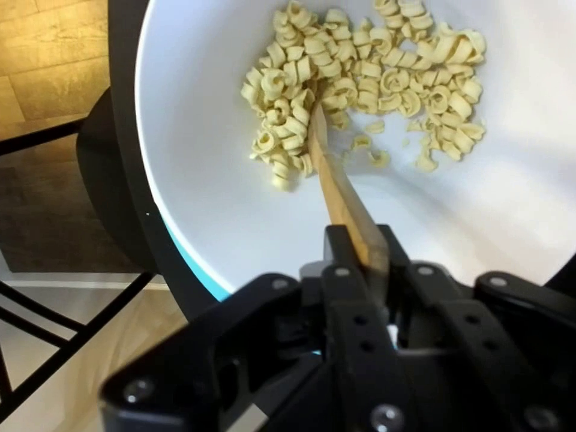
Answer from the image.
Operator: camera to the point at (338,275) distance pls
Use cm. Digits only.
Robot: 12.7
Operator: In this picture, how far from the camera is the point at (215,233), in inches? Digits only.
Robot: 13.4
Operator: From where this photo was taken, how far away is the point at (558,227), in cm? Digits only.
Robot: 26.5
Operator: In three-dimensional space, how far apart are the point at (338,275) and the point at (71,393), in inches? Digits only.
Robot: 47.1
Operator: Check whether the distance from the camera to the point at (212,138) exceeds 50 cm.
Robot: no
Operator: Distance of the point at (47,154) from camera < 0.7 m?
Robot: no
